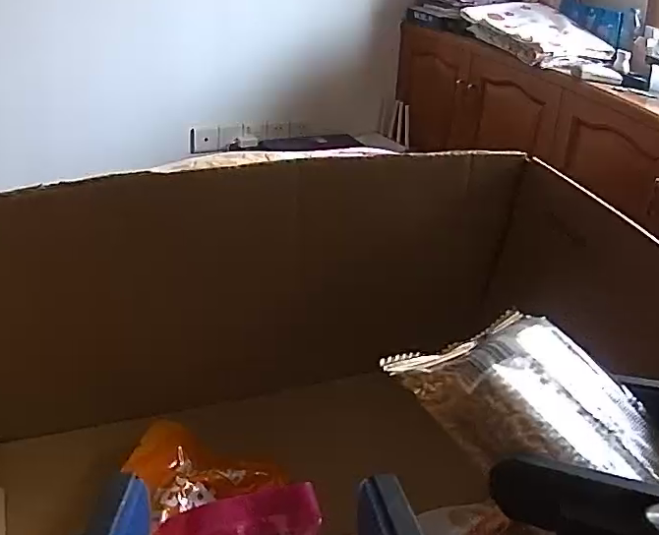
**The spot at pixel 290,188 from the spot at pixel 440,379, distance, in centimeters? Format: JSON**
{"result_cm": 12.3}

**Locate the open cardboard box and estimate the distance from the camera (centimeters). Format: JSON**
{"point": [243, 263], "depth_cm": 26.1}

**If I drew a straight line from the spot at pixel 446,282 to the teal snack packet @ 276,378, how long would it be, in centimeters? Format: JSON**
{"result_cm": null}

